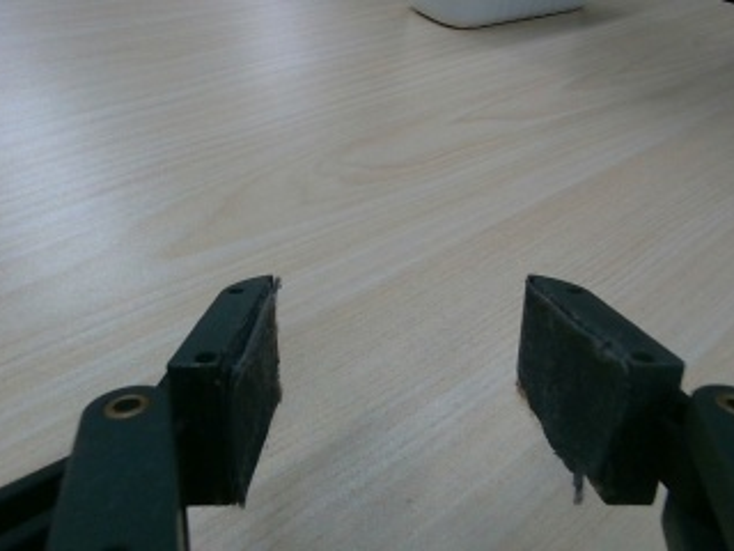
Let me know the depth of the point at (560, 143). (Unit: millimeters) 255 millimeters
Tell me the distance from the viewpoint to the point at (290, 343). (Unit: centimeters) 15.2 centimeters
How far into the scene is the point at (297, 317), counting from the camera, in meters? 0.159 meters
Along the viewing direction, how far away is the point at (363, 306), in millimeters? 165 millimeters
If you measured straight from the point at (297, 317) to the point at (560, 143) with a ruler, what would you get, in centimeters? 17.5 centimeters
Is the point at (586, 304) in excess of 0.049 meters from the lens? Yes
